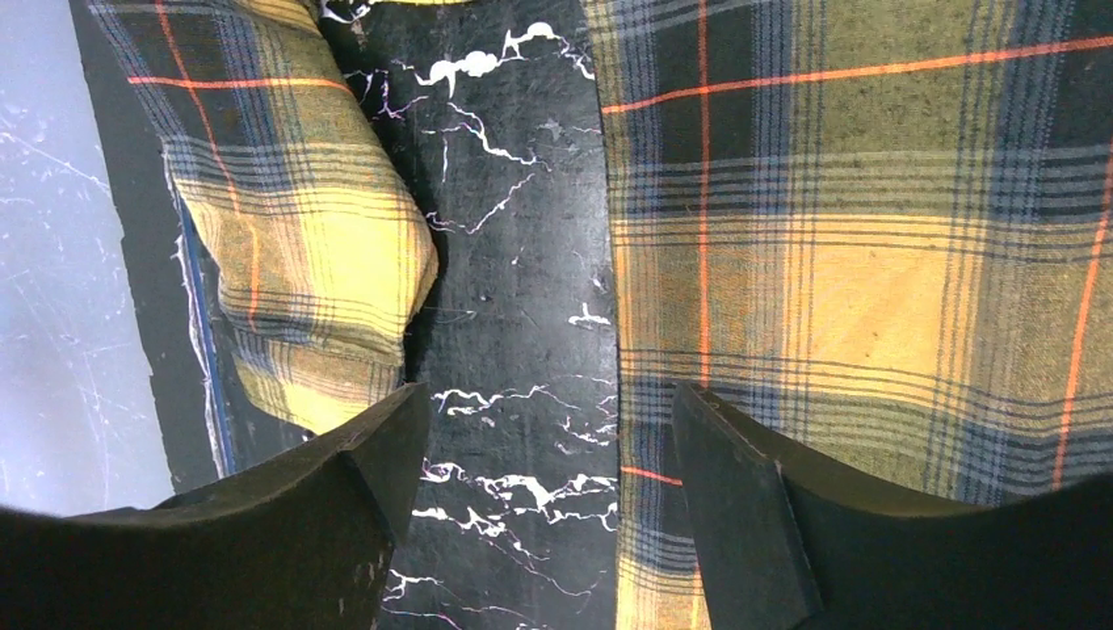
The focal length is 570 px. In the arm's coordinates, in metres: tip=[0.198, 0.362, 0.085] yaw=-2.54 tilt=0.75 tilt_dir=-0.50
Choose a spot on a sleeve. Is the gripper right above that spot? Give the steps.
Sleeve: pixel (315, 250)
Where the gripper would land: (605, 331)
Offset right in the image ≈ -0.108 m
Offset up in the image ≈ 0.029 m
Image right, in the arm's axes = (cos(yaw), sin(yaw)) = (cos(-2.54), sin(-2.54)) = (-0.824, -0.566)
Image up, in the arm's axes = (-sin(yaw), cos(yaw)) = (0.566, -0.824)
Move = offset right * image right + offset up * image up = -0.108 * (-0.824, -0.566) + 0.029 * (0.566, -0.824) = (0.105, 0.037) m
Goal = tip + move = (0.198, 0.362) + (0.105, 0.037) = (0.303, 0.399) m
Length of the move = sqrt(0.105^2 + 0.037^2) = 0.111 m
Lined up (within 0.02 m)? 0.111 >= 0.02, so no
